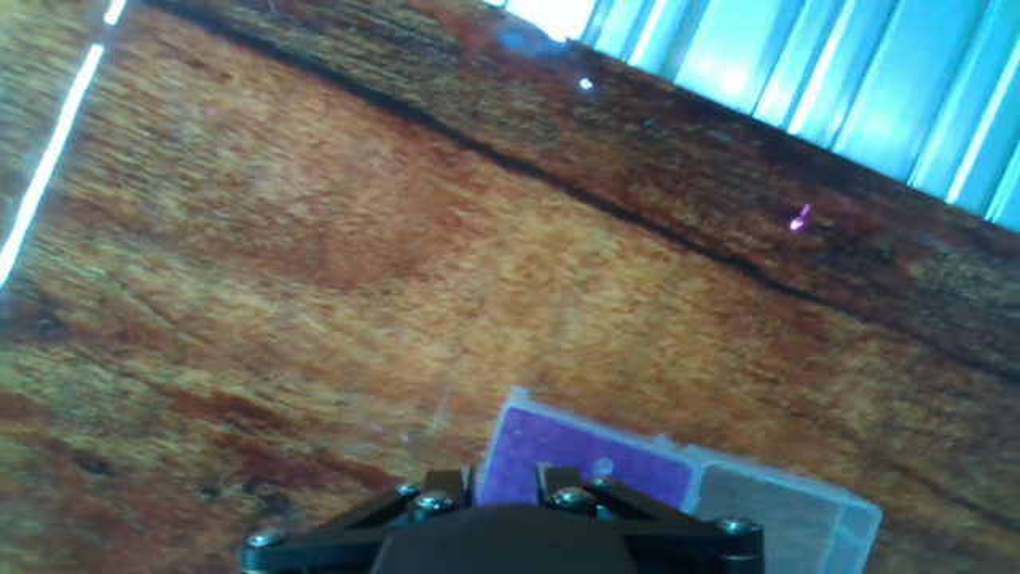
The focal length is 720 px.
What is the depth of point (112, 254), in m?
0.34
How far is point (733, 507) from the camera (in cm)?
33.2
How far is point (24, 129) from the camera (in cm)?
33.8
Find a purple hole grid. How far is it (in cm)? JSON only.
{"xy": [536, 439], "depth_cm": 29.3}
